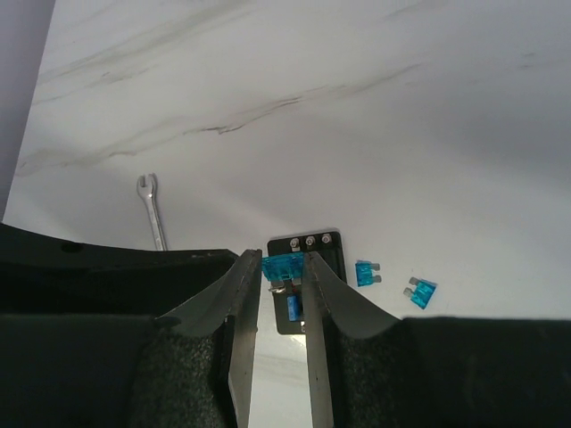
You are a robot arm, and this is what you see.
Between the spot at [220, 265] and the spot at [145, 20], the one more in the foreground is the spot at [220, 265].
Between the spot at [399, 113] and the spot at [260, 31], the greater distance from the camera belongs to the spot at [260, 31].
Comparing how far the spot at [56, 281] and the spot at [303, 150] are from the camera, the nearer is the spot at [56, 281].
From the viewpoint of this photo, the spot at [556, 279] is 22.1 cm away.
